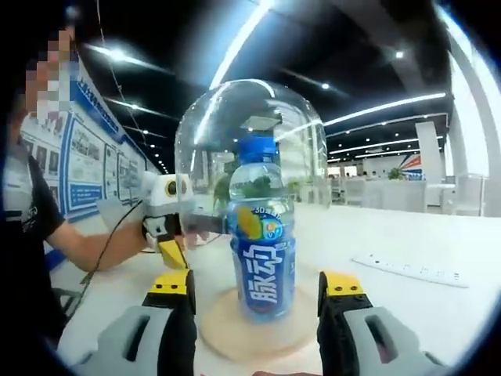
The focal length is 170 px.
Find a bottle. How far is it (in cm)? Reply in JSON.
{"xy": [261, 207], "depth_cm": 14.1}
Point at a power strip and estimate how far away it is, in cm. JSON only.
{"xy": [373, 262], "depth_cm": 26.7}
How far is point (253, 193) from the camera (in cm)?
14.1
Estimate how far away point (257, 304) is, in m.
0.150
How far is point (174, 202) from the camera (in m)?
0.240
